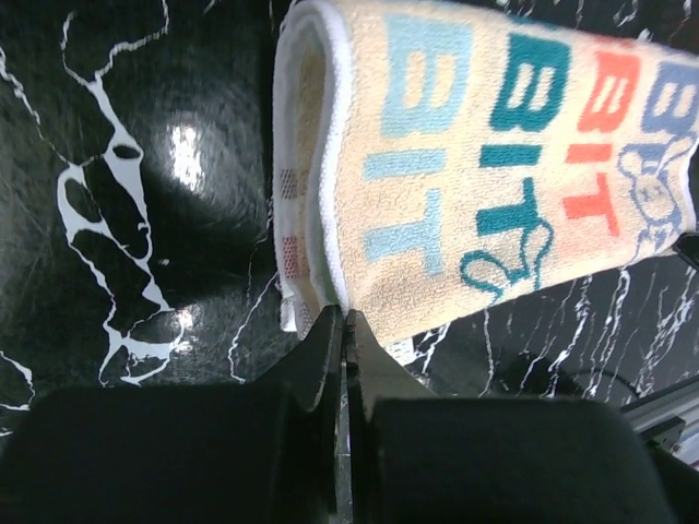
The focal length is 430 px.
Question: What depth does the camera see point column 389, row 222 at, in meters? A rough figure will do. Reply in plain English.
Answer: Measured from the camera, point column 389, row 222 is 0.16 meters away.

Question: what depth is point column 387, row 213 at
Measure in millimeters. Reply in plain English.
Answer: Measured from the camera, point column 387, row 213 is 155 millimeters away.

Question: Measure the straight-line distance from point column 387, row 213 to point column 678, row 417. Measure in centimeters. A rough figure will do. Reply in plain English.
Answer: Point column 678, row 417 lies at a distance from point column 387, row 213 of about 55 centimeters.

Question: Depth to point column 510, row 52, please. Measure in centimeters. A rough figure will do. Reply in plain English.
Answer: Point column 510, row 52 is at a depth of 16 centimeters.

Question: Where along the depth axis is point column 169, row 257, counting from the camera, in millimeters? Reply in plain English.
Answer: Along the camera's viewing axis, point column 169, row 257 is 146 millimeters out.

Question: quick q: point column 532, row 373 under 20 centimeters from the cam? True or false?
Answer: False

